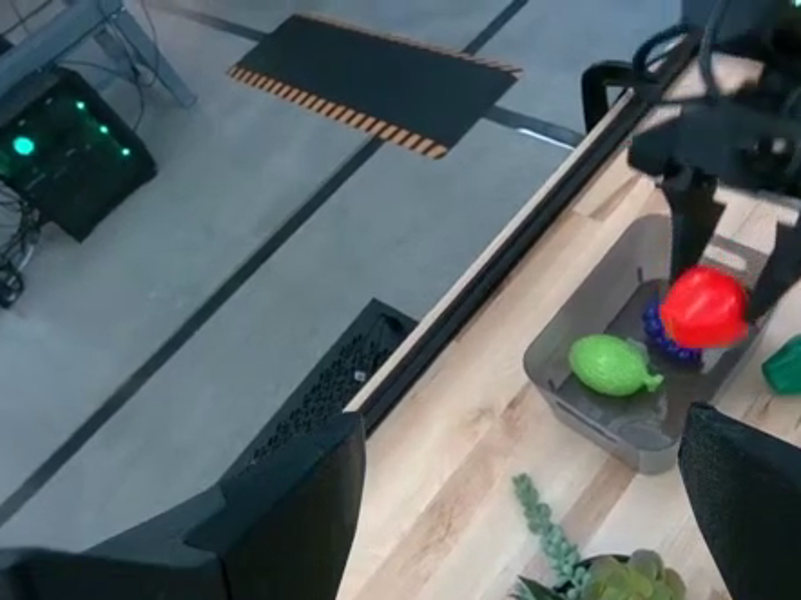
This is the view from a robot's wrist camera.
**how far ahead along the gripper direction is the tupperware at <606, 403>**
About 38 cm

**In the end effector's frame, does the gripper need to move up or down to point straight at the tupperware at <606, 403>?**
Down

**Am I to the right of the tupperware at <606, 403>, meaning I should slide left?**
Nope

